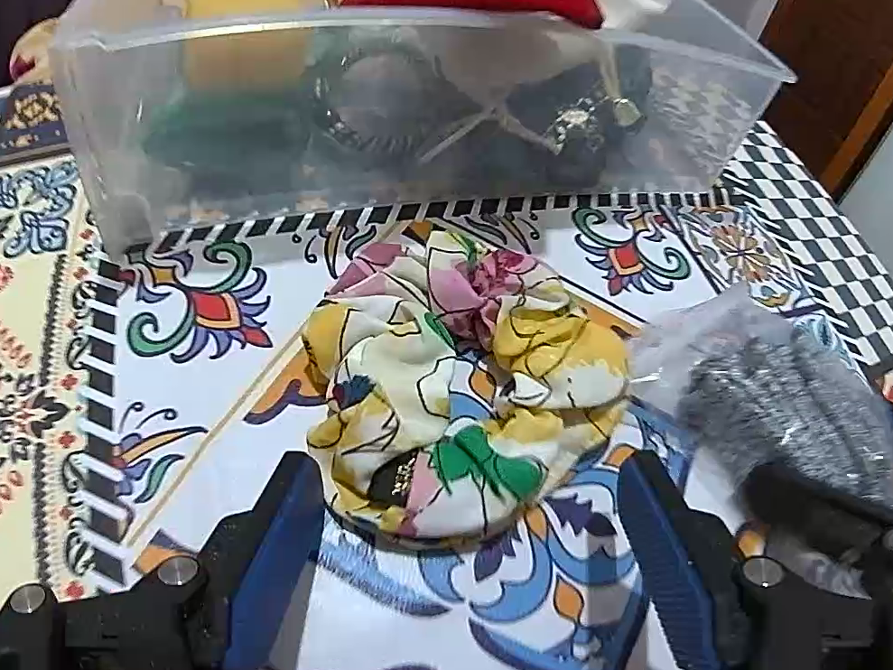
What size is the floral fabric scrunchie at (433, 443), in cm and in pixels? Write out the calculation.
True size ~ 7.6 cm
Edge pixels: (334, 284), (547, 491)
Size in the image = sqrt((547 - 334)**2 + (491 - 284)**2) = 297 px
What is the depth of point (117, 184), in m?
0.132
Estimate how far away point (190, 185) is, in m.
0.147
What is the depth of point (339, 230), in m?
0.178
